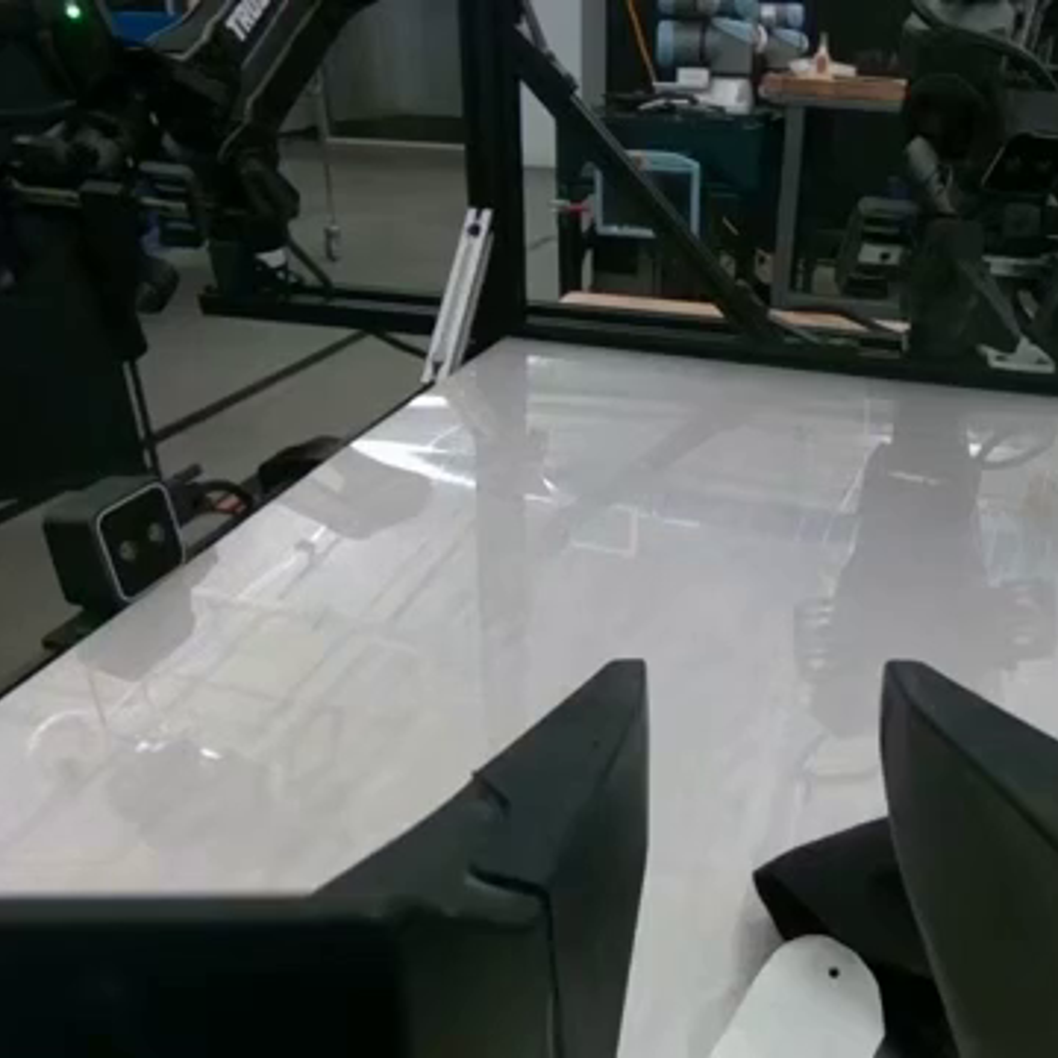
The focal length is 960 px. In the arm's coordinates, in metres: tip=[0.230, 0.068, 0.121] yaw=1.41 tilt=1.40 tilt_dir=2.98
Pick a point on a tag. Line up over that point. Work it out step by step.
Tag: at (800, 997)
Where the gripper would land: below the picture
Error right in the picture: about 0.027 m
Error up in the picture: about 0.066 m
Picture right, in the arm's axes = (cos(yaw), sin(yaw)) = (cos(1.41), sin(1.41)) = (0.160, 0.987)
Picture up, in the arm's axes = (-sin(yaw), cos(yaw)) = (-0.987, 0.160)
Move = error right * picture right + error up * picture up = 0.027 * (0.160, 0.987) + 0.066 * (-0.987, 0.160) = (-0.061, 0.037) m
New position = tip + move = (0.230, 0.068) + (-0.061, 0.037) = (0.169, 0.105) m
Length of the move = sqrt((-0.061)^2 + 0.037^2) = 0.071 m
Lined up to begin with (within 0.02 m)? 0.071 >= 0.02, so no
